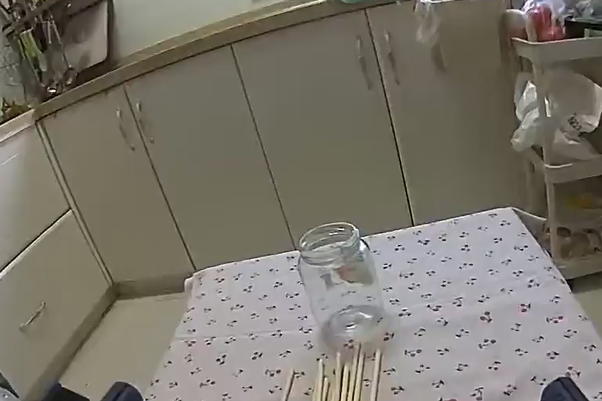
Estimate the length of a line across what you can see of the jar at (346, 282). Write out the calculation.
Actual span ≈ 8.2 cm
Edge pixels: (307, 295), (377, 272)
Span in pixels = √((377 − 307)² + (295 − 272)²) = 74 px
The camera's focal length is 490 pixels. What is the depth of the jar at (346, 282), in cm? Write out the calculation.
Distance from the camera = focal length × actual span / span in pixels = 490 × 8.2 / 74 = 54.3 cm
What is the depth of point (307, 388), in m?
0.502
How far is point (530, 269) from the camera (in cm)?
57.3
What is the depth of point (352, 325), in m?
0.556
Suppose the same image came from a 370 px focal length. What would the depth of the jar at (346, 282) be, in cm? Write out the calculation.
Distance from the camera = focal length × actual span / span in pixels = 370 × 8.2 / 74 = 41.0 cm
